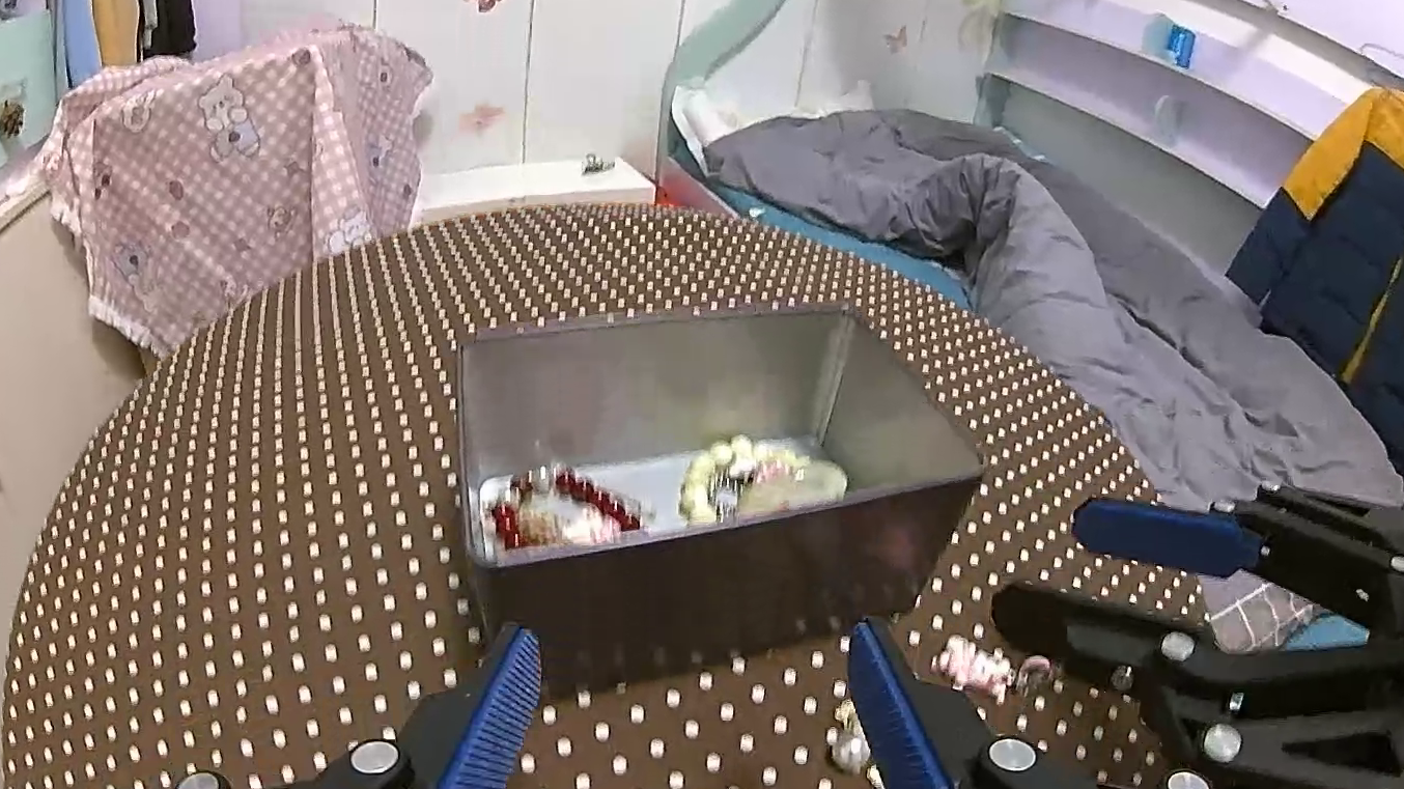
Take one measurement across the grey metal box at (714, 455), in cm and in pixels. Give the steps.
True span ≈ 11.2 cm
Endpoints: (694, 313), (744, 655)
Apparent span = sqrt((744 - 694)^2 + (655 - 313)^2) = 346 px
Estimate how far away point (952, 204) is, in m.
1.044
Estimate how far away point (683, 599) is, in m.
0.158
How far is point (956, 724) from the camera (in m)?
0.082
